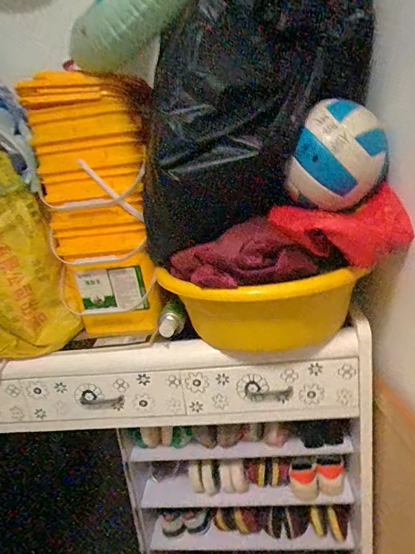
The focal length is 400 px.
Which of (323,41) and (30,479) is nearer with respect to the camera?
(323,41)

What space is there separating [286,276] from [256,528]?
799 millimetres

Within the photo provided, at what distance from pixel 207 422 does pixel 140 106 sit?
709mm

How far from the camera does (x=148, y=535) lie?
1.123m

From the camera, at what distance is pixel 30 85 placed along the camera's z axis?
30.19 inches

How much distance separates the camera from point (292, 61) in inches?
26.75

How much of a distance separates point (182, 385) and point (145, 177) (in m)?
0.447

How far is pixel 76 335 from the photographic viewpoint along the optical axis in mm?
931

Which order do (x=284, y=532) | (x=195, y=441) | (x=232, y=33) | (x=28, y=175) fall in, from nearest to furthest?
1. (x=232, y=33)
2. (x=28, y=175)
3. (x=195, y=441)
4. (x=284, y=532)

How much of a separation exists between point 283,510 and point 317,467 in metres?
0.160

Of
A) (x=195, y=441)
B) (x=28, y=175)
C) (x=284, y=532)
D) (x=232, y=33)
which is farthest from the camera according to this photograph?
(x=284, y=532)

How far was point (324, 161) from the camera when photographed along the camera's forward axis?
711mm

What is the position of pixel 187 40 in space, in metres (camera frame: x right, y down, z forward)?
(-0.032, -0.380, 0.642)

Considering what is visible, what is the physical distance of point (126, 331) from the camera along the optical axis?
90.8 centimetres

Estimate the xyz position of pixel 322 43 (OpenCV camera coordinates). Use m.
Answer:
(0.199, -0.406, 0.694)

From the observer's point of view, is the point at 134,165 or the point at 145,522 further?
the point at 145,522

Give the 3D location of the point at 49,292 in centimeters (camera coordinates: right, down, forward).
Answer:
(-37.0, 3.7, 93.4)

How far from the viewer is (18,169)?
0.824m

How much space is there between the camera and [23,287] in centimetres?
88.8

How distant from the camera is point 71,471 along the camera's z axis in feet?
3.474

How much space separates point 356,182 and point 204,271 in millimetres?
313

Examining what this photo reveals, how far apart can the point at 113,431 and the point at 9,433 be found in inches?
9.86

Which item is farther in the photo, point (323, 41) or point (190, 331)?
point (190, 331)
